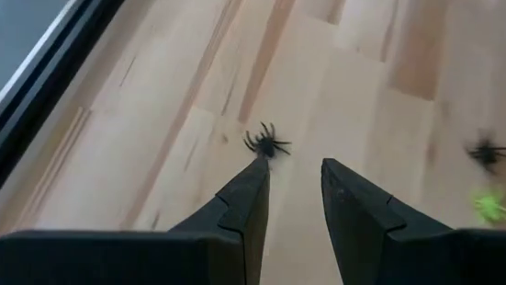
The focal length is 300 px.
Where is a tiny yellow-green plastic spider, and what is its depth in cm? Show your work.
Pixel: (494, 212)
Endpoints: (497, 222), (498, 190)
Apparent size = √((498 - 497)² + (222 - 190)²) = 32 px
Physical size ≈ 2.3 cm
Distance = focal length · physical size / apparent size = 300 · 2.3 / 32 = 21.6 cm
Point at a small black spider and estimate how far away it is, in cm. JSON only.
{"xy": [264, 147], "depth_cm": 21.9}
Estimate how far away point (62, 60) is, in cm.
22.2
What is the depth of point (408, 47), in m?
0.256
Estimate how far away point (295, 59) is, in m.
0.247
